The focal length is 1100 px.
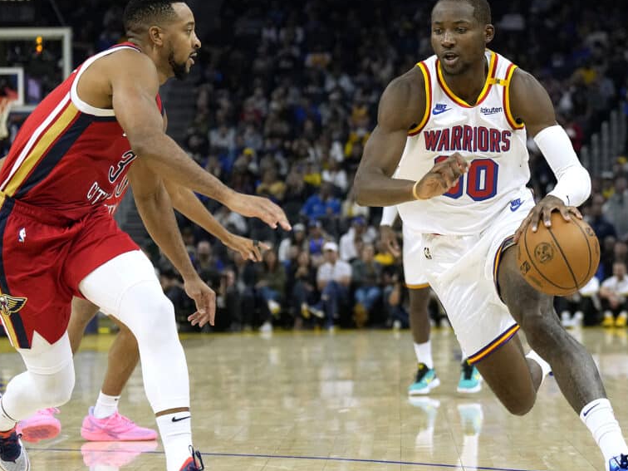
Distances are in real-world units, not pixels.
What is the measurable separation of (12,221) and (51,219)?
0.50 feet

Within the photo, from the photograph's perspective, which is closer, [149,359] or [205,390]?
[149,359]

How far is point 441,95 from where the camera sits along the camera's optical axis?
5.07 m

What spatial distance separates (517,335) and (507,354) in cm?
17

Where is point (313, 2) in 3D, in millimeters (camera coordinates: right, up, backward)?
(-9, 5324, -25207)

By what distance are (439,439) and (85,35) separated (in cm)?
1963

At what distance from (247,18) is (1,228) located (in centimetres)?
2122

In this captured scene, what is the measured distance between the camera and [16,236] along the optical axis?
171 inches

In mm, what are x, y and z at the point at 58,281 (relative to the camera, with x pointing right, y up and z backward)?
(-1019, -182, -4379)

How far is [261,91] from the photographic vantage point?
2204 centimetres

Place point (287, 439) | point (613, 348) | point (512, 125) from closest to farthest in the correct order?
point (512, 125)
point (287, 439)
point (613, 348)

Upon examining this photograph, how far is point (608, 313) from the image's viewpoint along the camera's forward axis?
51.9 feet

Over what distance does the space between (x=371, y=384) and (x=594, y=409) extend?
4704mm

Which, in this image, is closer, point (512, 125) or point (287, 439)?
point (512, 125)

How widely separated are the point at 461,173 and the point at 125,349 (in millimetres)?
2654

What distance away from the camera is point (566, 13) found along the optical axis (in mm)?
24259

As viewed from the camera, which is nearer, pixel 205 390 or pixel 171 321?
pixel 171 321

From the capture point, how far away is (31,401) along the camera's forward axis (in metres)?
4.51

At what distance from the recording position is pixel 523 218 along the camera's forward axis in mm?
4922

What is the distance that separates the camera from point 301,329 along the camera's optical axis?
52.7 ft

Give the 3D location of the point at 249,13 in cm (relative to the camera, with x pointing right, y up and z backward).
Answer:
(-147, 505, -2510)

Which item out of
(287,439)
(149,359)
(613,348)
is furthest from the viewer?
(613,348)

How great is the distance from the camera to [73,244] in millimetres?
4365
